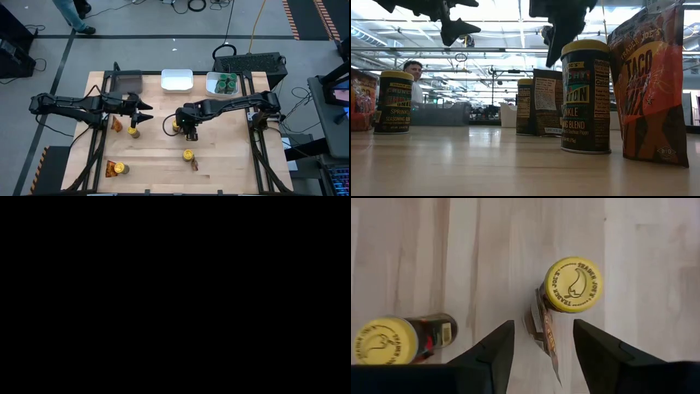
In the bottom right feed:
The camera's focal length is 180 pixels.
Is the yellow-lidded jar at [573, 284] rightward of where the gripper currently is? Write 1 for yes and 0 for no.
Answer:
1
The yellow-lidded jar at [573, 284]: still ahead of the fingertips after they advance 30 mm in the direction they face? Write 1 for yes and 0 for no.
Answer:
1
